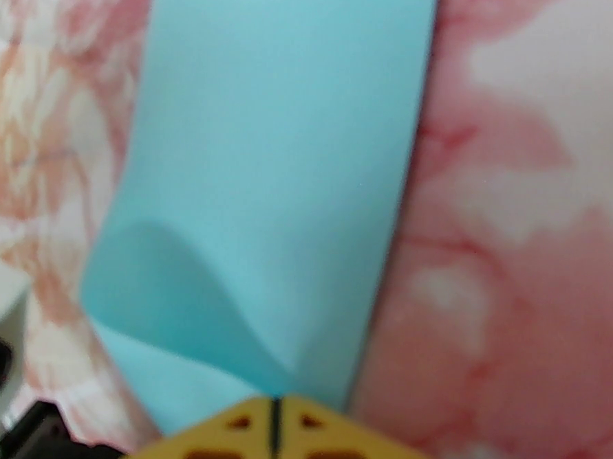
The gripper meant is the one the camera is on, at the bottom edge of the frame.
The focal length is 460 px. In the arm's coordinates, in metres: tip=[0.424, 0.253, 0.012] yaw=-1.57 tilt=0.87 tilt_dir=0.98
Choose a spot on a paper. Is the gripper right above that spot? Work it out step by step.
Paper: at (234, 273)
Going straight down, the gripper lands at: (321, 413)
Error right in the picture ≈ -0.019 m
Error up in the picture ≈ 0.032 m
Picture right, in the arm's axes = (cos(yaw), sin(yaw)) = (cos(-1.57), sin(-1.57)) = (0.001, -1.000)
Picture up, in the arm's axes = (-sin(yaw), cos(yaw)) = (1.000, 0.001)
Move = error right × picture right + error up × picture up = -0.019 × (0.001, -1.000) + 0.032 × (1.000, 0.001) = (0.032, 0.019) m
New position = tip + move = (0.424, 0.253) + (0.032, 0.019) = (0.456, 0.272) m
Distance to move = √(0.032² + 0.019²) = 0.037 m
Lined up (within 0.02 m)? 0.037 ≥ 0.02, so no
